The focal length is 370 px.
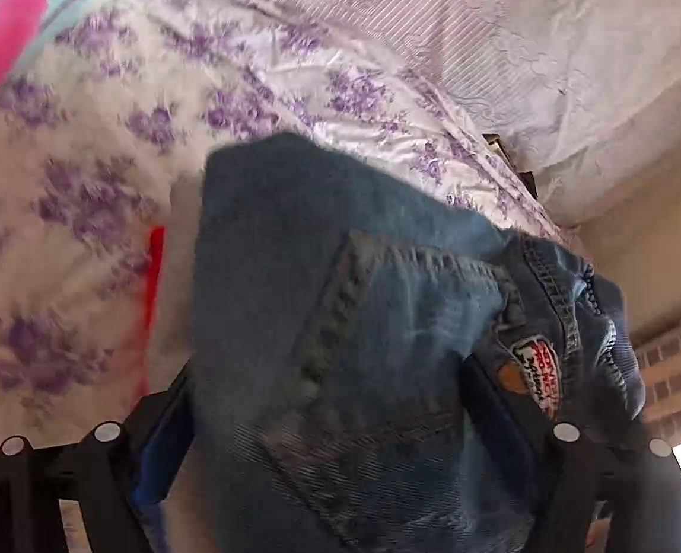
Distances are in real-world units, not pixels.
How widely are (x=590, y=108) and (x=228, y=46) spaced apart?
1.530ft

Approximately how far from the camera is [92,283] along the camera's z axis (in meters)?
0.152

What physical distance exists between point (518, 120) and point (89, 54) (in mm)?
487

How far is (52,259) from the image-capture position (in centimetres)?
13.9

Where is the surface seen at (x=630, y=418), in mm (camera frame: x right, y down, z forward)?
(129, 65, 115)

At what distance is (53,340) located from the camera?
0.416 ft

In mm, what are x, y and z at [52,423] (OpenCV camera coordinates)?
(-124, 65, 112)

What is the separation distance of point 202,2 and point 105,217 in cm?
26.3

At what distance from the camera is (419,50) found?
356 mm

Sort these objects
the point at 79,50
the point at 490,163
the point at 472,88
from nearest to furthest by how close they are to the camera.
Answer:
the point at 79,50 → the point at 472,88 → the point at 490,163

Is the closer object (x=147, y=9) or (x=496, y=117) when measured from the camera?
(x=147, y=9)

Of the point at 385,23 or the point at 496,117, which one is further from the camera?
the point at 496,117

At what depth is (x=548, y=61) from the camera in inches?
13.33

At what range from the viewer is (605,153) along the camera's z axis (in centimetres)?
45.4

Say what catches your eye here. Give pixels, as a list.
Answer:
- folded blue jeans (374, 396)

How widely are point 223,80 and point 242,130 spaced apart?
0.179 ft

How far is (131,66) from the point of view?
20.9 cm

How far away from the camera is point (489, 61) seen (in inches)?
13.97
